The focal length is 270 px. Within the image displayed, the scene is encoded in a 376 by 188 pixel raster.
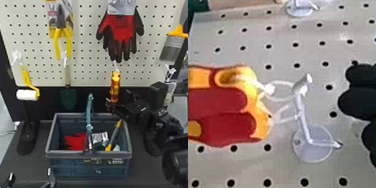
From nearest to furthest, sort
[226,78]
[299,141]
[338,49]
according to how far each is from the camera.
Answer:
[226,78] < [299,141] < [338,49]

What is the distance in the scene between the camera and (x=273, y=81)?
26.1cm

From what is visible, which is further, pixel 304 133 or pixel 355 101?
pixel 304 133

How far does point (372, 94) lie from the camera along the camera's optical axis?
152mm

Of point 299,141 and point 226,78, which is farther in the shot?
point 299,141

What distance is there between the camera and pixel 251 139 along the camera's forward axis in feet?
0.553

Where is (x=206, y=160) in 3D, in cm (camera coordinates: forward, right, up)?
(22.5, -6.4, -5.6)

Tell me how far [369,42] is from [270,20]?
11.4 centimetres

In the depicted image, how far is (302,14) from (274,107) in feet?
0.432

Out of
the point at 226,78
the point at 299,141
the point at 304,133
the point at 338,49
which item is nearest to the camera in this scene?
the point at 226,78

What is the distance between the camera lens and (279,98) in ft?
0.812

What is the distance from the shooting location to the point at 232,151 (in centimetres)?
22.9

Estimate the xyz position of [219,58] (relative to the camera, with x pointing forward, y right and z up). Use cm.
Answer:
(28.7, -6.9, 3.9)

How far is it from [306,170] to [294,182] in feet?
0.045

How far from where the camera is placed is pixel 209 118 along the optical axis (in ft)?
0.519

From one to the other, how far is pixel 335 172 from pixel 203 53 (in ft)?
0.608

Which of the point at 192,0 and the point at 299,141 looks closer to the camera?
the point at 299,141

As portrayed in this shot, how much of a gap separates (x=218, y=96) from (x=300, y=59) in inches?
6.05

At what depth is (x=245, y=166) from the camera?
0.221 meters

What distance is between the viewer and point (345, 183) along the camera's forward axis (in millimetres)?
214

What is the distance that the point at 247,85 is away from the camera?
0.143 metres

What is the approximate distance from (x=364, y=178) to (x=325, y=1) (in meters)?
0.214

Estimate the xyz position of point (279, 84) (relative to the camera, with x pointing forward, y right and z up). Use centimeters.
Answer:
(25.6, -0.3, 1.0)
